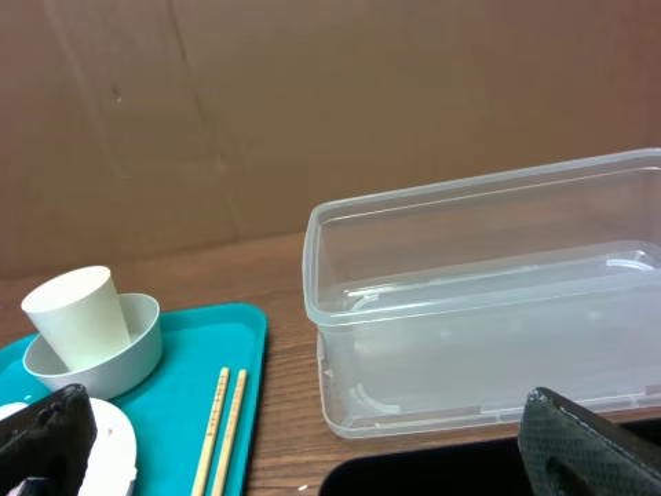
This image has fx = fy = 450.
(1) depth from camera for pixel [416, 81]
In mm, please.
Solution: 551 mm
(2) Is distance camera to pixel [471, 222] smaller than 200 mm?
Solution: no
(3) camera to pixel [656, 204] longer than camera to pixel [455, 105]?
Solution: no
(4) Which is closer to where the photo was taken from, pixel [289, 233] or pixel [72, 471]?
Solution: pixel [72, 471]
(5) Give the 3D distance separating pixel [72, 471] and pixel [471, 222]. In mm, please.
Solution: 397 mm
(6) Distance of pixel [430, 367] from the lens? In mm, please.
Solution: 307 mm
